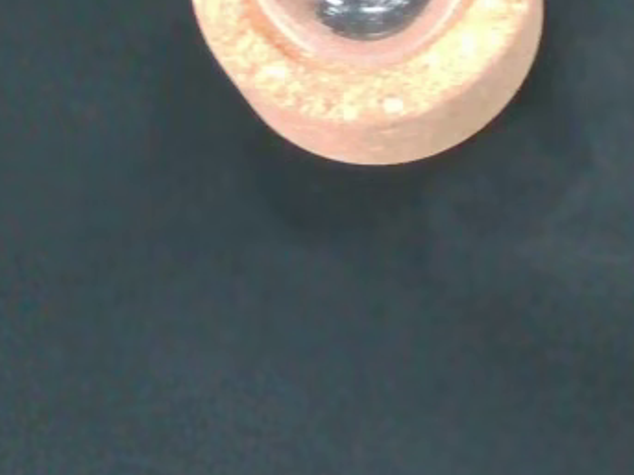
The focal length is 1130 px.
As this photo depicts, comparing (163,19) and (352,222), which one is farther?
(163,19)

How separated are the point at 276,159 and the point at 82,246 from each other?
0.167 feet

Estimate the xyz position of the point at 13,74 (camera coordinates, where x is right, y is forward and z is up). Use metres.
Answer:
(-0.076, 0.293, 0.041)

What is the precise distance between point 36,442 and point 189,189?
6.8cm

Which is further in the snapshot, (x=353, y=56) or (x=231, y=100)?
(x=231, y=100)

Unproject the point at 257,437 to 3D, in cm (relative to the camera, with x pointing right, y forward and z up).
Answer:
(-1.3, 25.6, -4.5)

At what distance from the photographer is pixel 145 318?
269 mm

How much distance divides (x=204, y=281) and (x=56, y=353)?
3.8 centimetres

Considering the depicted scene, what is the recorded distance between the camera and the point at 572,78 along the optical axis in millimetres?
263

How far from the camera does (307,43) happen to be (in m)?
0.25

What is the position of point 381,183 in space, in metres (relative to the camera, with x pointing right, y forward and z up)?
(0.015, 0.266, 0.013)

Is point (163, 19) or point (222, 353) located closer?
point (222, 353)

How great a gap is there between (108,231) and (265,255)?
0.04 m

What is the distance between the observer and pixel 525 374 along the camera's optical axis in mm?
247

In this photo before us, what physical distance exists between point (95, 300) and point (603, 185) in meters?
0.12

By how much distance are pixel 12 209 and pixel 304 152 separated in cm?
7.3

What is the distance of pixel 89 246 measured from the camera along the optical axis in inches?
10.88

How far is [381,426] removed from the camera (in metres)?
0.25

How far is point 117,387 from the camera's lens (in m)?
0.27

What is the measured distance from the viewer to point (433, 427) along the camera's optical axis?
0.815ft

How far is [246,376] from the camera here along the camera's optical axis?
26.0cm
